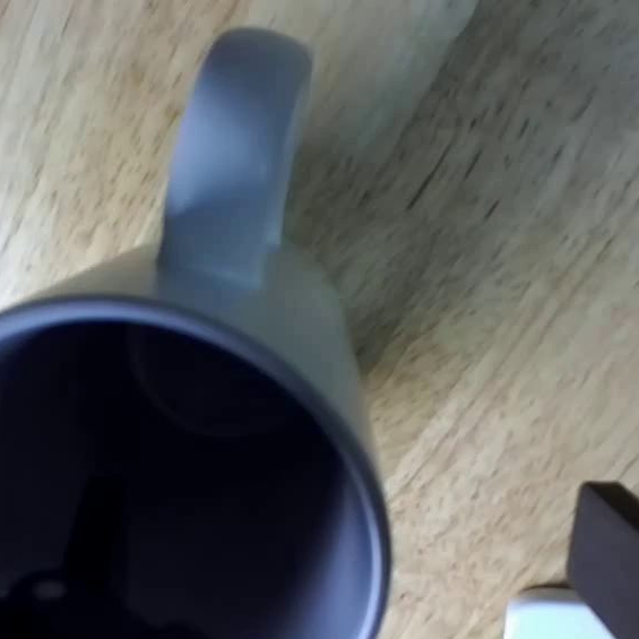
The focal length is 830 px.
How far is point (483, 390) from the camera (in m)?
0.241
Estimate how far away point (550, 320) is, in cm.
23.0
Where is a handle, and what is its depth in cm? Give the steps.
Position in the image: (236, 137)
Opposite edges: (175, 143), (291, 164)
Apparent size = √((291 - 175)² + (164 - 143)²) = 118 px
Actual size ≈ 1.9 cm
Depth = focal length × actual size / apparent size = 830 × 1.9 / 118 = 13.4 cm
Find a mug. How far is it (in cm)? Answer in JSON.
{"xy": [162, 382], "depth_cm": 24.8}
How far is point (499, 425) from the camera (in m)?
0.244
